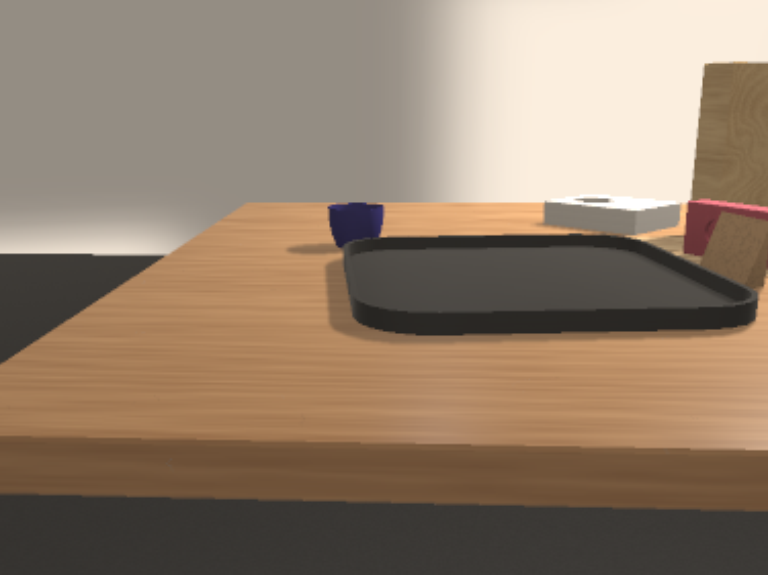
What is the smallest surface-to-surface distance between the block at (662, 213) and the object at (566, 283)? around 0.109 m
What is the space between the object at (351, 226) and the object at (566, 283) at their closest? around 0.023 m
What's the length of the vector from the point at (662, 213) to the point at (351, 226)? around 0.360 m
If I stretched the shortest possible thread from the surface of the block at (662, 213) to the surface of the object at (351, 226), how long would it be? around 0.231 m
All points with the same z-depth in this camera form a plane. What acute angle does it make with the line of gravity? around 13°
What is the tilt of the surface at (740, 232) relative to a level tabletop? around 70°
